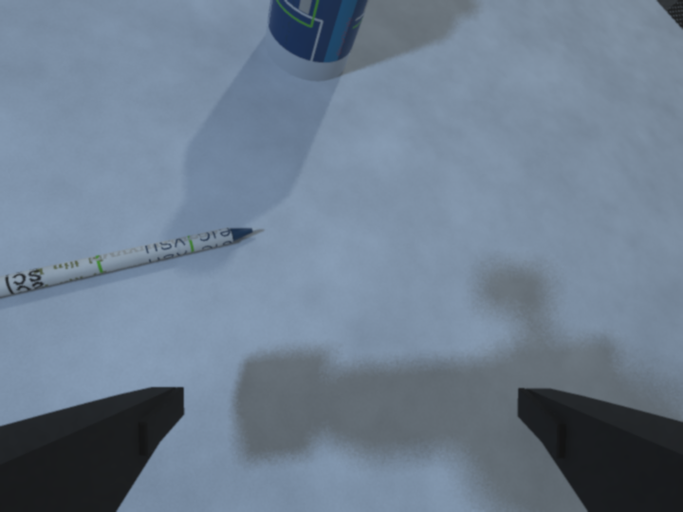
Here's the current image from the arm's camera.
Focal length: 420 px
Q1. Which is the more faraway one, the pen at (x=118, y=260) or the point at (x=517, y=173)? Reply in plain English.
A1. Of the pair the pen at (x=118, y=260) and the point at (x=517, y=173), the one farther out is the point at (x=517, y=173).

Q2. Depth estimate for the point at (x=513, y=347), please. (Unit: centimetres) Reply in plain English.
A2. The image puts the point at (x=513, y=347) at a depth of 23.2 cm.

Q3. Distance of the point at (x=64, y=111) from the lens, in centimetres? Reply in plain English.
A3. The distance from the camera to the point at (x=64, y=111) comes out to 21.4 cm.

